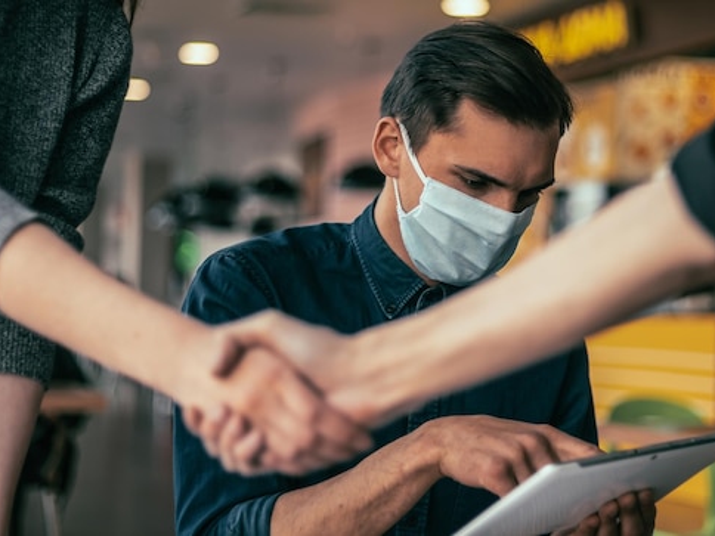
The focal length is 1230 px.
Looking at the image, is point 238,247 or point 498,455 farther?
point 238,247

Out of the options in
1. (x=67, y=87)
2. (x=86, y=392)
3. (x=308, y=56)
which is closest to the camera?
(x=67, y=87)

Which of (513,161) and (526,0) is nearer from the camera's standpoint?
(513,161)

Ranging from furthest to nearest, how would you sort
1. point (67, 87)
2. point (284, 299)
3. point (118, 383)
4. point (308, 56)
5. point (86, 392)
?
1. point (118, 383)
2. point (308, 56)
3. point (86, 392)
4. point (284, 299)
5. point (67, 87)

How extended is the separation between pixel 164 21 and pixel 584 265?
997 centimetres

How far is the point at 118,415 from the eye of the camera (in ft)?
40.4

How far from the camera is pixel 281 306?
5.51ft

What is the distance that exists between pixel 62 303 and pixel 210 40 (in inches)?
422

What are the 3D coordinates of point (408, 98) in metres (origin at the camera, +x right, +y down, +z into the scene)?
(0.08, -0.25, 1.82)

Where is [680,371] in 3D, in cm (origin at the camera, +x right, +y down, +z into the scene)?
(197, 63, 752)

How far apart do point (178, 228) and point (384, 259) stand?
17642 mm

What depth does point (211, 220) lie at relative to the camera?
1861 cm

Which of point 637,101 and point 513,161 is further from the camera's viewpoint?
point 637,101

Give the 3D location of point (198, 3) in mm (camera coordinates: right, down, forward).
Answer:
(-1238, -2061, 9612)

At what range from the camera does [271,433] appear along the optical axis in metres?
0.95

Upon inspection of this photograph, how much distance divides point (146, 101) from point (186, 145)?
6.36 metres

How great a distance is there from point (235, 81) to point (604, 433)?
34.9 feet

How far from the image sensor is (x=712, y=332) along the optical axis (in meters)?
7.26

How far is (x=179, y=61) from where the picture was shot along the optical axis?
12.7m

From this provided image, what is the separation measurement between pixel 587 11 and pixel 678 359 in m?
2.25

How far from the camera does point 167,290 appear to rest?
2260cm

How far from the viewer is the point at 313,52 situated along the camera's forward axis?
465 inches

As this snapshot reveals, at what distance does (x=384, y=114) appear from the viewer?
74.2 inches
